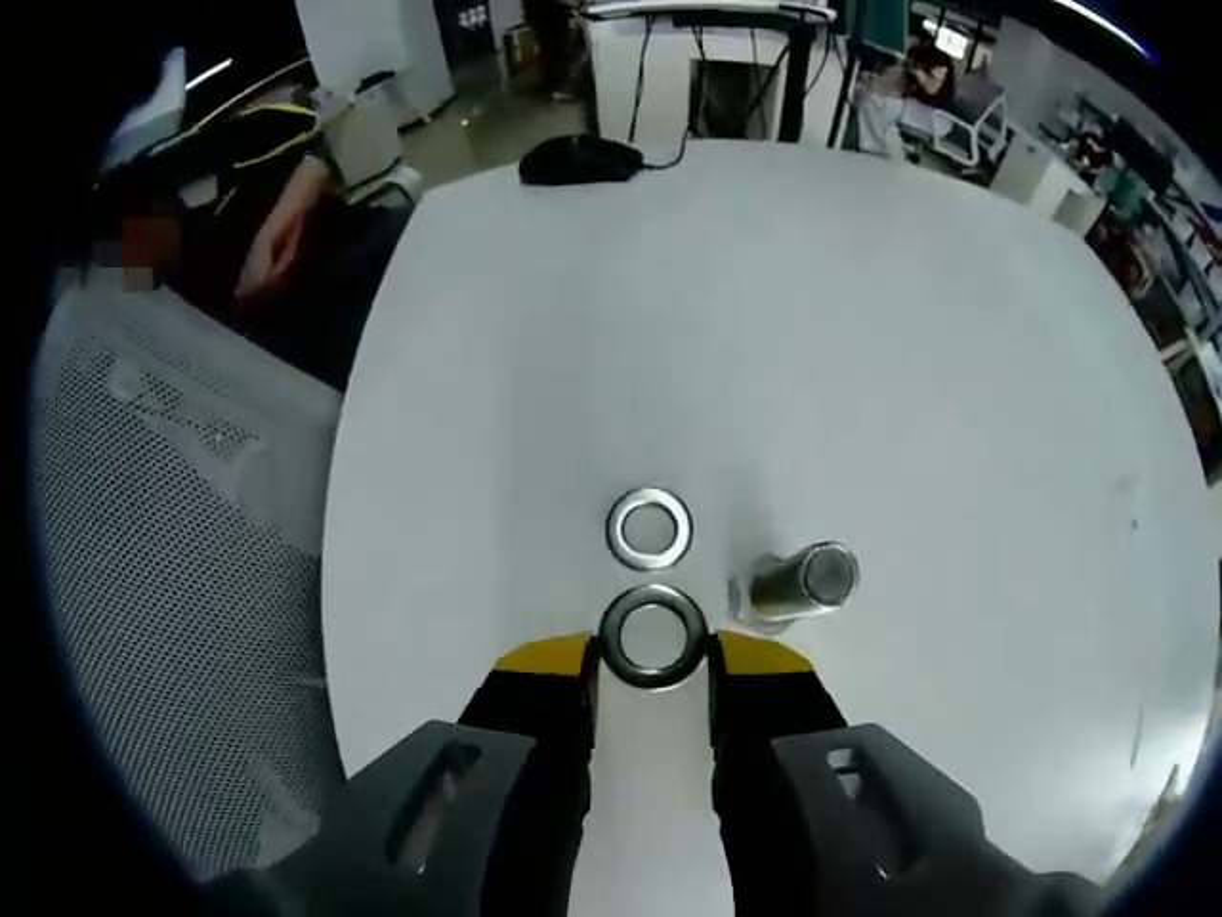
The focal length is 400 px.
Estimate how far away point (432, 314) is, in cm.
23.4
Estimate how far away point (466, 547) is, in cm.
17.0
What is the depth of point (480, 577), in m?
0.164
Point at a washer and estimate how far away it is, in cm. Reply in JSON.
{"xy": [638, 497], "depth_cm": 17.4}
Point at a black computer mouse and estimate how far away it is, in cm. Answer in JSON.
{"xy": [583, 157], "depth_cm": 27.5}
